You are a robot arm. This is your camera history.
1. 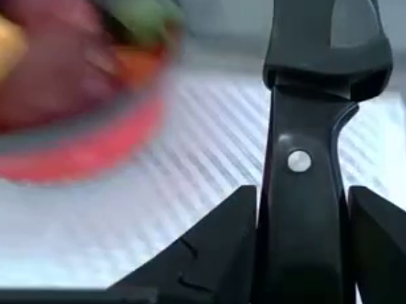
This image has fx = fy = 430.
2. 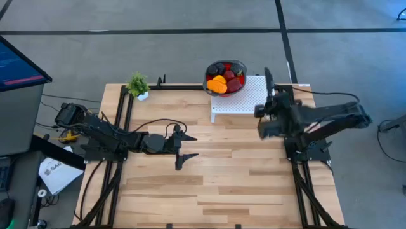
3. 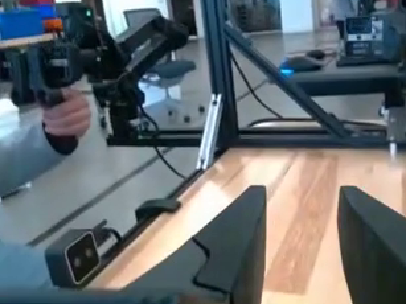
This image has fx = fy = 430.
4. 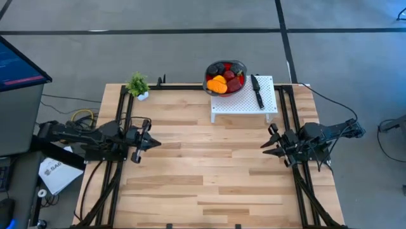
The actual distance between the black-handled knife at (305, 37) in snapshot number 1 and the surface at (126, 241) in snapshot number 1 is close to 21.5cm.
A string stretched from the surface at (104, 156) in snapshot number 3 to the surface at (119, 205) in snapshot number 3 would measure 87.6cm.
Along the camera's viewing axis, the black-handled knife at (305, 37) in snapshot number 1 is 11.0cm out.
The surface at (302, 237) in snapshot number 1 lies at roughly 8.7cm from the camera.
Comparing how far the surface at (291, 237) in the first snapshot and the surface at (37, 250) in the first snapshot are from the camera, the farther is the surface at (37, 250) in the first snapshot.
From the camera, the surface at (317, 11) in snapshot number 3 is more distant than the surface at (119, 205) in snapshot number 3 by 233.9cm.
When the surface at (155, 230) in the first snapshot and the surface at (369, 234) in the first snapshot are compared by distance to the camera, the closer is the surface at (369, 234) in the first snapshot.
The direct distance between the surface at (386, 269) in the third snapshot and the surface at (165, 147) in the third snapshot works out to 82.6cm.
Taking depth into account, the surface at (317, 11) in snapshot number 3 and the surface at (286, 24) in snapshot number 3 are 37.8cm apart.
